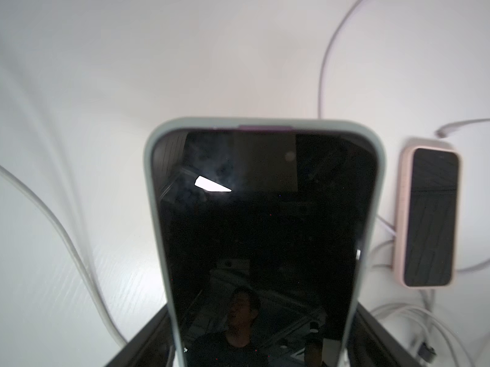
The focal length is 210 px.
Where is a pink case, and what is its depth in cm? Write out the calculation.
Position in the image: (428, 216)
Opposite edges: (395, 212), (457, 216)
Size in the image = √((457 − 395)² + (216 − 212)²) = 62 px
Physical size ≈ 6.8 cm
Distance from the camera = focal length × physical size / size in the image = 210 × 6.8 / 62 = 23.0 cm
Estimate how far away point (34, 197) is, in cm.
17.8
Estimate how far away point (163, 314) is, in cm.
7.6
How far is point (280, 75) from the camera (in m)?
0.204
